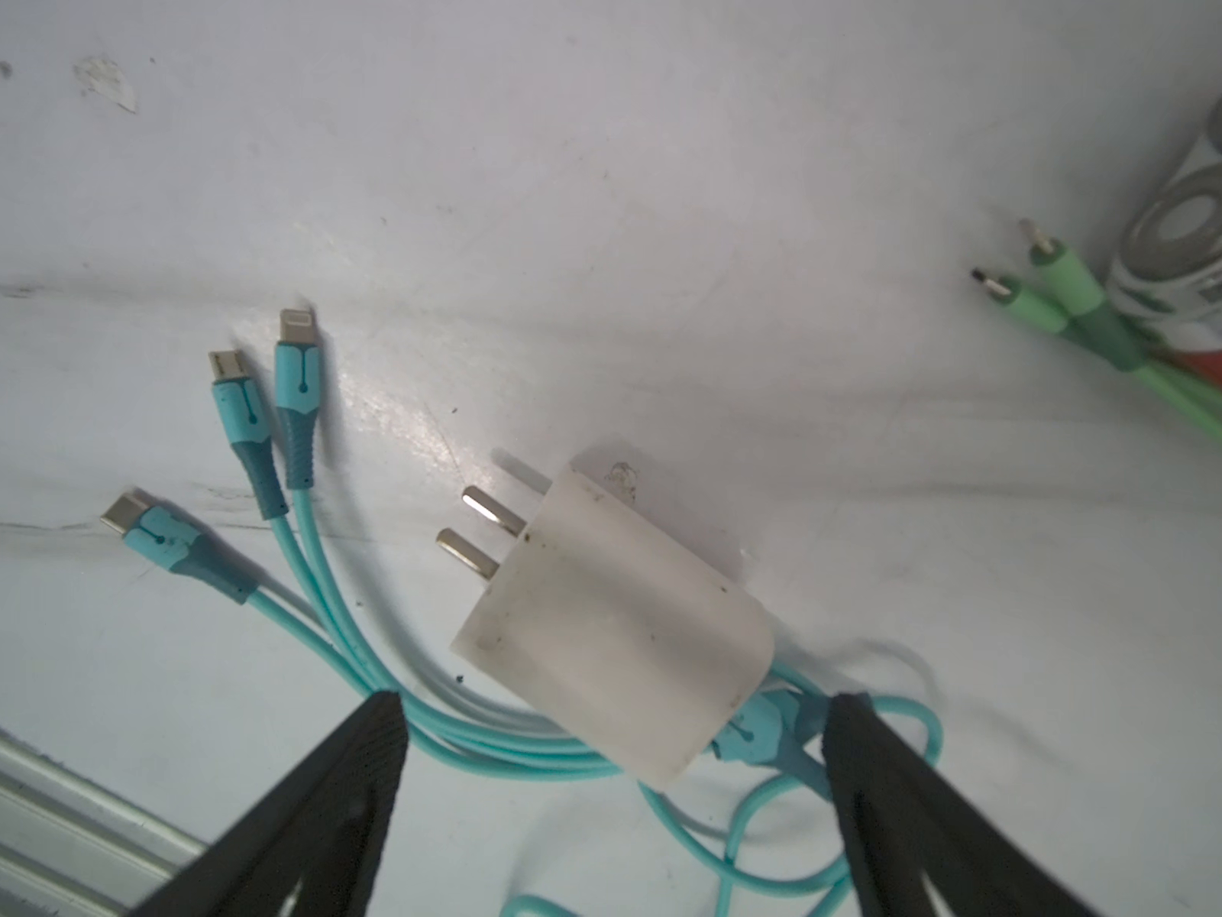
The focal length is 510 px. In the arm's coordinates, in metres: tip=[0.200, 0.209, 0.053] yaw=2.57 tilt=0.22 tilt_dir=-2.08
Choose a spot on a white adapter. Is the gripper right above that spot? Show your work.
White adapter: pixel (628, 641)
Spot straight below the gripper: (618, 667)
Offset right in the image ≈ 0.002 m
Offset up in the image ≈ 0.006 m
Image right, in the arm's axes = (cos(yaw), sin(yaw)) = (cos(2.57), sin(2.57)) = (-0.841, 0.541)
Image up, in the arm's axes = (-sin(yaw), cos(yaw)) = (-0.541, -0.841)
Move = offset right · image right + offset up · image up = 0.002 · (-0.841, 0.541) + 0.006 · (-0.541, -0.841) = (-0.005, -0.004) m
Target = tip + move = (0.200, 0.209) + (-0.005, -0.004) = (0.195, 0.205) m
Length of the move = √((-0.005)² + (-0.004)²) = 0.006 m
Lined up (within 0.02 m)? 0.006 < 0.02, so yes
